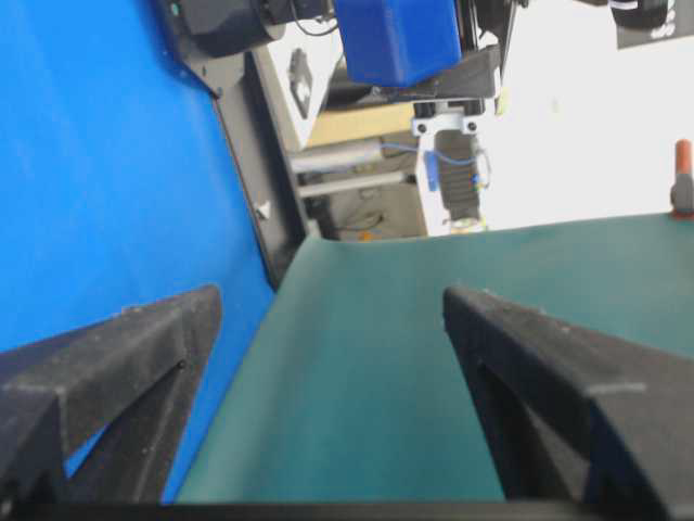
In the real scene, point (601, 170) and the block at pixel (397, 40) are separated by 2.97 meters, point to point.
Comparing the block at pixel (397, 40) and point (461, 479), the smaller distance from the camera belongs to the block at pixel (397, 40).
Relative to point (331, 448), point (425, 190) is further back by 1.99 meters.
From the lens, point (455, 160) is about 2.80 meters away.
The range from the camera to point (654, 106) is 2.89 meters.
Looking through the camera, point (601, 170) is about 3.03 meters away.
